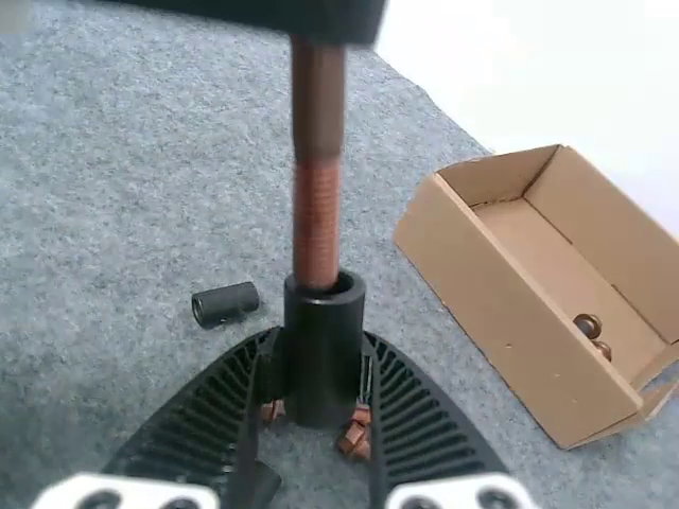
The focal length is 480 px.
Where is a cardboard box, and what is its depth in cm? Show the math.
Location: (500, 308)
Opposite edges: (472, 160), (664, 403)
Apparent size = √((664 - 472)² + (403 - 160)²) = 310 px
True size ≈ 19.6 cm
Depth = focal length × true size / apparent size = 480 × 19.6 / 310 = 30.3 cm
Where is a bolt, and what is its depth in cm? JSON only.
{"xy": [317, 223], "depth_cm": 11.1}
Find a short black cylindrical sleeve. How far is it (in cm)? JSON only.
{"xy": [324, 350], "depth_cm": 11.5}
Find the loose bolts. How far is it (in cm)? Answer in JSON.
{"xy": [354, 441], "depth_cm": 24.2}
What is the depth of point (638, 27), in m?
0.392
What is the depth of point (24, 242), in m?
0.265
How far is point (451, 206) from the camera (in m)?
0.313
